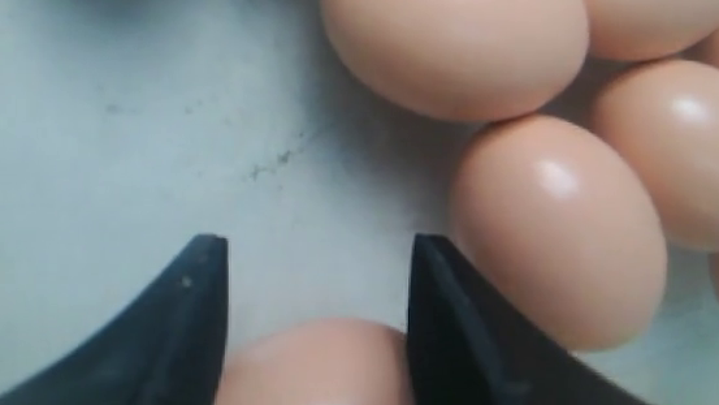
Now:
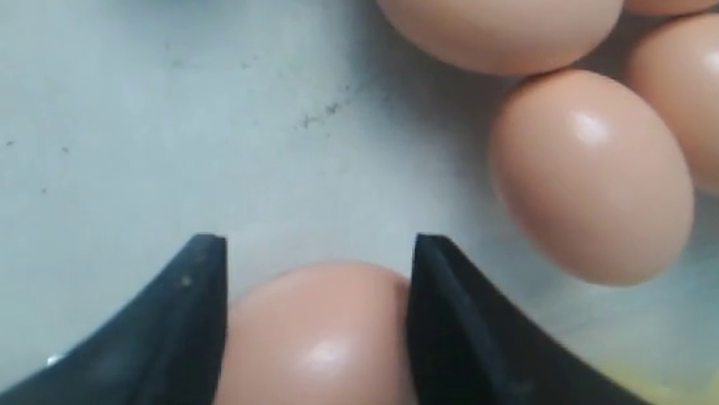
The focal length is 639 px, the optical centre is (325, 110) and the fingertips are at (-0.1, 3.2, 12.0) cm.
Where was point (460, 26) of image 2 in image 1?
[420, 70]
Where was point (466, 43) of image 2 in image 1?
[425, 88]
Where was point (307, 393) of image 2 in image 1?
out of view
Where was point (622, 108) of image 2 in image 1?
[590, 156]
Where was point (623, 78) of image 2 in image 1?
[590, 125]
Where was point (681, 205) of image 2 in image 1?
[656, 259]
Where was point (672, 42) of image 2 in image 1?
[638, 88]
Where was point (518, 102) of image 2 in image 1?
[481, 150]
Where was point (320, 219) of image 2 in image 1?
[272, 279]
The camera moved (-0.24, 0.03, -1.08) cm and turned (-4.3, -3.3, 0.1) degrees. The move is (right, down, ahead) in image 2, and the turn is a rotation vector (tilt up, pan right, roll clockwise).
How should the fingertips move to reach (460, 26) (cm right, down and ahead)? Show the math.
In image 1: (420, 70)
Lens distortion: small
Without the rotation = (420, 70) rotated by (4.3, 3.3, -0.1) degrees = (459, 21)
Parallax in y = 21 - 26 = -5 px, too small to triangulate
Depth by eye ≈ 13.3 cm
Right of the camera = (x - centre x) · depth / focal length = (460 - 325) · 13.3 / 639 = 2.8 cm
Down from the camera = (y - centre y) · depth / focal length = (26 - 110) · 13.3 / 639 = -1.7 cm
From the fingertips = (right, down, depth) - fingertips = (2.8, -1.7, 13.3) - (-0.1, 3.2, 12.0) = (2.9, -4.9, 1.3) cm
Is that point where the fingertips would close? no
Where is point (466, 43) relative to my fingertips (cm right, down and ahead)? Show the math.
In image 1: (425, 88)
Lens distortion: small
Without the rotation = (425, 88) rotated by (4.3, 3.3, -0.1) degrees = (464, 39)
Parallax in y = 39 - 43 = -4 px, too small to triangulate
Depth by eye ≈ 13.6 cm
Right of the camera = (x - centre x) · depth / focal length = (466 - 325) · 13.6 / 639 = 3.0 cm
Down from the camera = (y - centre y) · depth / focal length = (43 - 110) · 13.6 / 639 = -1.4 cm
From the fingertips = (right, down, depth) - fingertips = (3.0, -1.4, 13.6) - (-0.1, 3.2, 12.0) = (3.1, -4.6, 1.6) cm
Is that point where the fingertips would close? no
